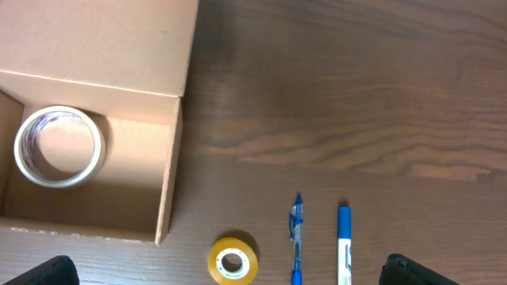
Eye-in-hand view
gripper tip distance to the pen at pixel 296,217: 11.6 inches.
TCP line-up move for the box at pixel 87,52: Left by 5.2 inches / up by 1.9 inches.
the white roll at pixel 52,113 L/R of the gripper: Left.
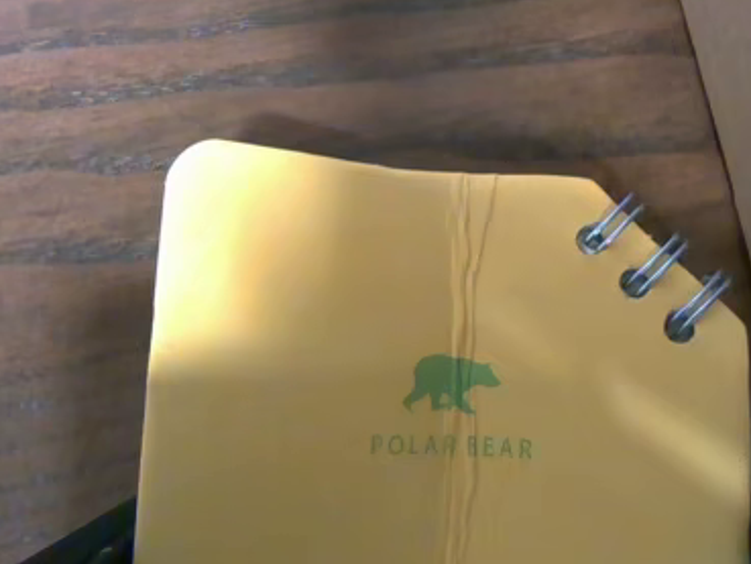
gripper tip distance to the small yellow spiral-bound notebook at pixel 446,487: 0.7 inches.
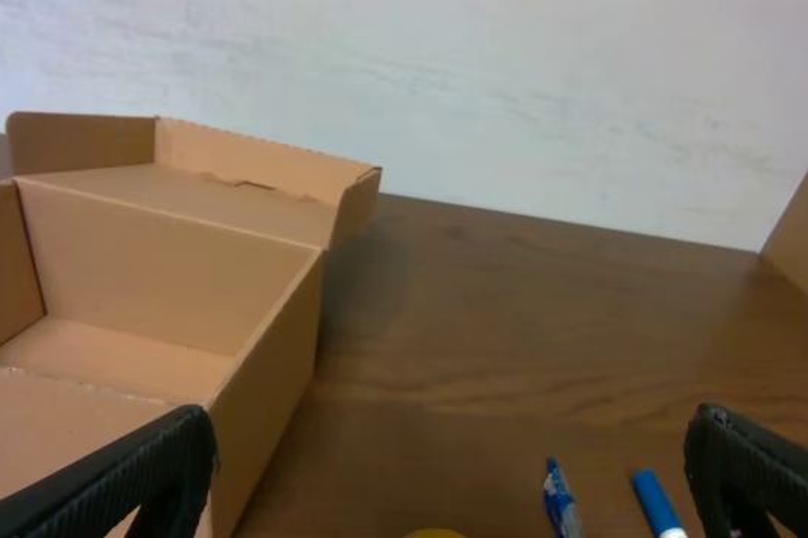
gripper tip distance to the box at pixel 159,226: 10.4 inches.
